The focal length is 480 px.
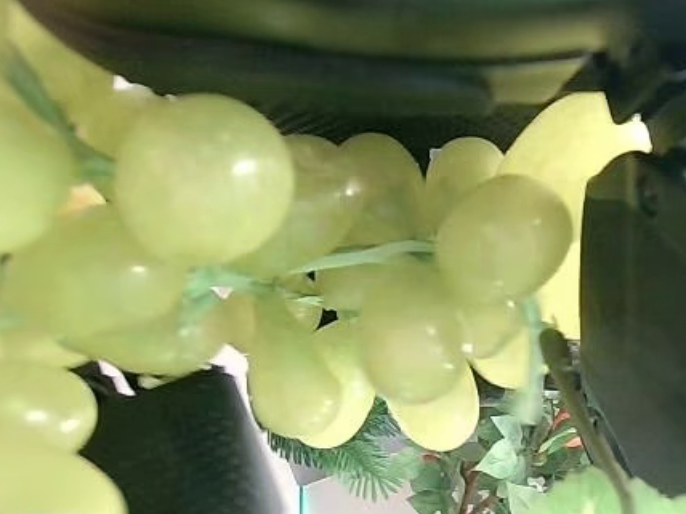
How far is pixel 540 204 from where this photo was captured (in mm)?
79

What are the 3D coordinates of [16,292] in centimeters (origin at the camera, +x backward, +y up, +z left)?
(-8.6, -0.6, 5.0)

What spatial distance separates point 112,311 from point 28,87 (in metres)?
0.03

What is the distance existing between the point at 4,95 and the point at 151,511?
8.6cm

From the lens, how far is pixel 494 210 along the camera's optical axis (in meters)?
0.08

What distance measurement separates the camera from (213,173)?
64 millimetres

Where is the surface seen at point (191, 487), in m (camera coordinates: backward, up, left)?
(-0.114, -0.052, 0.034)

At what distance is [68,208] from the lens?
3.25 inches

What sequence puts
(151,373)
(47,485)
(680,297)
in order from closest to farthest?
1. (680,297)
2. (47,485)
3. (151,373)

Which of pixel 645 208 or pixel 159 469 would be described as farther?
pixel 159 469

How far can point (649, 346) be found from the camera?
2.44 inches

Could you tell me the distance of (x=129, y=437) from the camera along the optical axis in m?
0.12

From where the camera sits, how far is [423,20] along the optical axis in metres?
0.05

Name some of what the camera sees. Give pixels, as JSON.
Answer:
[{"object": "grapes", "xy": [207, 184]}]

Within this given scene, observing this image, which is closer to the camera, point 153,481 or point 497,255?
point 497,255

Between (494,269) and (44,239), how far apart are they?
0.233 ft

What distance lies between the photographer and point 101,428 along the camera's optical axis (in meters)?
0.12

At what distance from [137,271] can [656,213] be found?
76 mm
